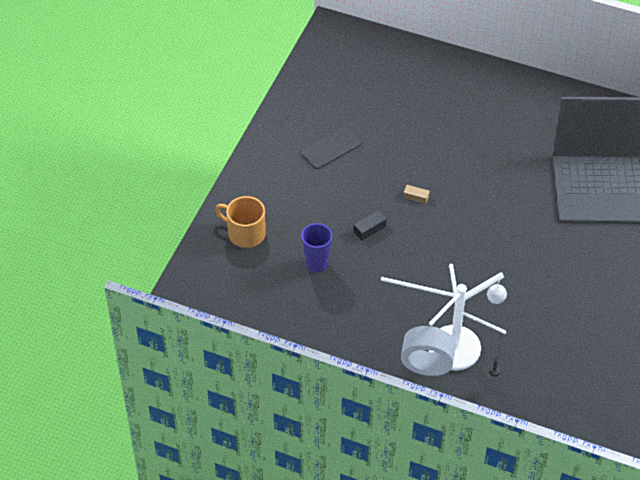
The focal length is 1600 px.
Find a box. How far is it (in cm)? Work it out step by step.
Pixel: (369, 225)
Edge pixels: (356, 233), (383, 217)
Apparent size = √((383 − 356)² + (233 − 217)²) = 31 px
Real size ≈ 7.7 cm
Distance from the camera = focal length × real size ÷ apparent size = 1600 × 7.7 ÷ 31 = 397.4 cm
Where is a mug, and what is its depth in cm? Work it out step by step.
Pixel: (244, 221)
Edge pixels: (236, 199), (252, 246)
Apparent size = √((252 − 236)² + (246 − 199)²) = 50 px
Real size ≈ 11.6 cm
Distance from the camera = focal length × real size ÷ apparent size = 1600 × 11.6 ÷ 50 = 371.2 cm
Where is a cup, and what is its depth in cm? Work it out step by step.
Pixel: (316, 246)
Edge pixels: (315, 223), (321, 271)
Apparent size = √((321 − 315)² + (271 − 223)²) = 48 px
Real size ≈ 11.3 cm
Distance from the camera = focal length × real size ÷ apparent size = 1600 × 11.3 ÷ 48 = 376.7 cm
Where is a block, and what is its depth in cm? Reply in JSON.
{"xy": [416, 194], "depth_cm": 380.2}
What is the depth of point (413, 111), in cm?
399.5
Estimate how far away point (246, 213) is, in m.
3.765
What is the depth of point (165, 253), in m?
4.688
